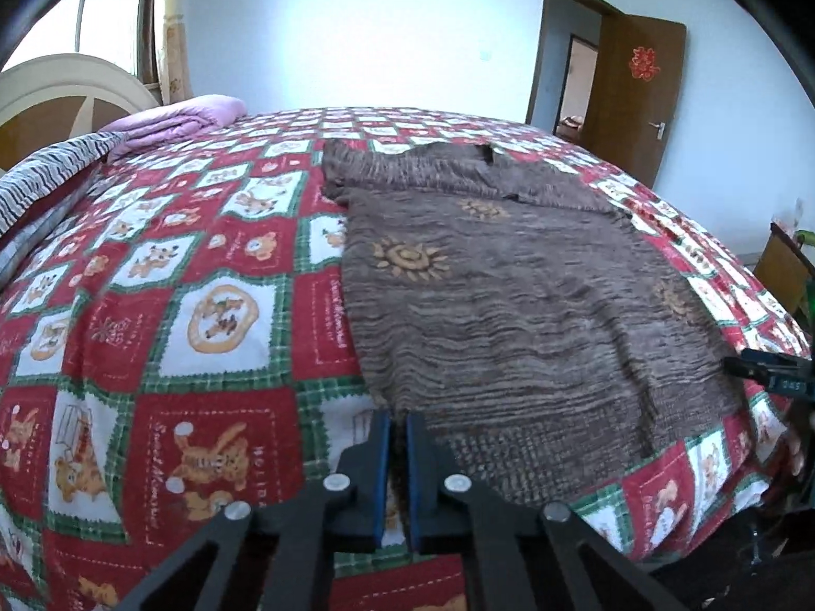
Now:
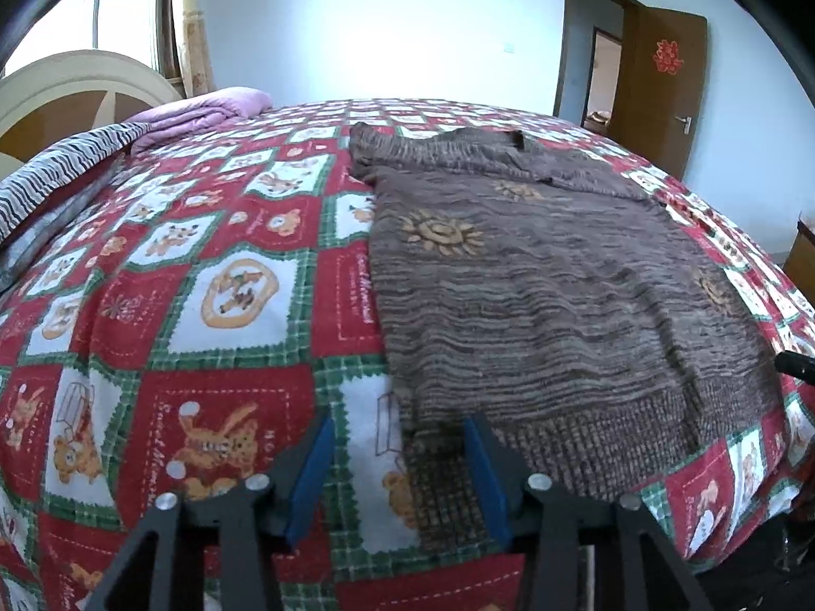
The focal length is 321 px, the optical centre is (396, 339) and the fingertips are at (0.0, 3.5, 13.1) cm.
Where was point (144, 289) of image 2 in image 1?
[130, 312]
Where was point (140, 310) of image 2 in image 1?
[128, 333]
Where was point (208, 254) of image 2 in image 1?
[190, 278]
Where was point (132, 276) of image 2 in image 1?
[117, 299]
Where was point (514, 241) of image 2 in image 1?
[477, 264]
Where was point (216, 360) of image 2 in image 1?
[205, 384]
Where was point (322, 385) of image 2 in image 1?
[304, 406]
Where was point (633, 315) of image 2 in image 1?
[590, 331]
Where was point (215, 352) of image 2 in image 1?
[204, 376]
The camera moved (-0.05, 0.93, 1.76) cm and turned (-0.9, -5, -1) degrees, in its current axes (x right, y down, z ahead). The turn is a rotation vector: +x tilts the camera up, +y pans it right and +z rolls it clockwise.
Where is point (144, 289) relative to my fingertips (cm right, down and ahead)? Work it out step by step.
Match in image 1: (130, 312)
Lens distortion: too large to triangulate
Depth ≈ 17.1 cm
Right of the camera ≈ -17.6 cm
Down from the camera ≈ -3.5 cm
From the fingertips = (right, down, depth) − fingertips = (-17.6, -3.5, 17.1) − (0.0, 3.5, 13.1) = (-17.6, -7.0, 4.0) cm
Between the fingers? no
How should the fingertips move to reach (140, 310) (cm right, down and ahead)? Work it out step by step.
Match in image 1: (128, 333)
Lens distortion: too large to triangulate
Depth ≈ 15.6 cm
Right of the camera ≈ -16.3 cm
Down from the camera ≈ -1.8 cm
From the fingertips = (right, down, depth) − fingertips = (-16.3, -1.8, 15.6) − (0.0, 3.5, 13.1) = (-16.3, -5.3, 2.5) cm
Between the fingers? no
